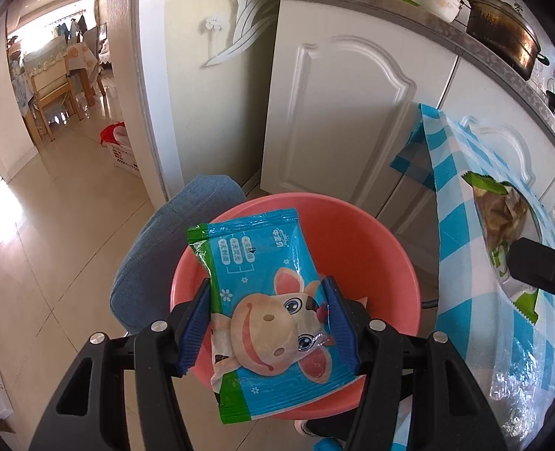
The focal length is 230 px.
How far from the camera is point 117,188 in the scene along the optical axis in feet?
2.91

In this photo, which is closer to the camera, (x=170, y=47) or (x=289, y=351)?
(x=289, y=351)

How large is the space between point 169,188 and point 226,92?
0.941 feet

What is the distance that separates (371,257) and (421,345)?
0.594 ft

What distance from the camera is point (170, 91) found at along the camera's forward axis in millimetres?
343

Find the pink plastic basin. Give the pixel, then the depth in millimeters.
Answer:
[381, 249], 226 millimeters

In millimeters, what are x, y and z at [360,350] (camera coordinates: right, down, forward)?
(30, 45, 69)

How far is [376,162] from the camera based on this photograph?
521 millimetres

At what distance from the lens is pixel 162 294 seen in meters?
0.22

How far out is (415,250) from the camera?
2.128 feet

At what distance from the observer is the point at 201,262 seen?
12.1 centimetres

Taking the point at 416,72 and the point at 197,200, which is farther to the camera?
the point at 416,72

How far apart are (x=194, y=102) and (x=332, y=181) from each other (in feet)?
1.41

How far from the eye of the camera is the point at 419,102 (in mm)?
360

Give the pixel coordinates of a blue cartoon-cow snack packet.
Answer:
[269, 297]

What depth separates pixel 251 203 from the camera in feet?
0.71

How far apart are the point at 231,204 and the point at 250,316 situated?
22.3 centimetres

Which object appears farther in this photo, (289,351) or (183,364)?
(289,351)

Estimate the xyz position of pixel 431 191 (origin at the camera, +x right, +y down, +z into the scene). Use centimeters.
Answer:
(40.5, -8.8, 48.6)
